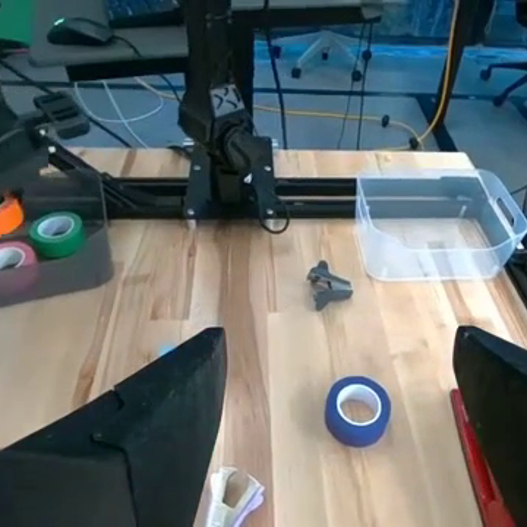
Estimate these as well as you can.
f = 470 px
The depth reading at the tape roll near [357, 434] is 17 inches.
